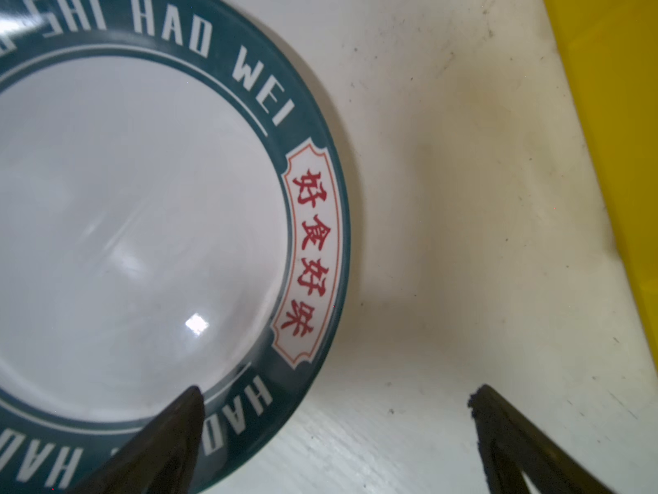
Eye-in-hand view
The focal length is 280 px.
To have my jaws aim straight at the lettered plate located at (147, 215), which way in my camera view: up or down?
Nudge it up.
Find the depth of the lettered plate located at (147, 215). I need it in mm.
112mm, roughly.
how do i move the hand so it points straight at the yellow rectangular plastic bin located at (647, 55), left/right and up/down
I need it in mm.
108mm to the right and 98mm up, roughly.
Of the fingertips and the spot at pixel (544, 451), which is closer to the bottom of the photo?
The spot at pixel (544, 451) is closer to the bottom edge than the fingertips.
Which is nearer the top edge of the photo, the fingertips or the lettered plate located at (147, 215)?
The lettered plate located at (147, 215) is closer to the top edge than the fingertips.
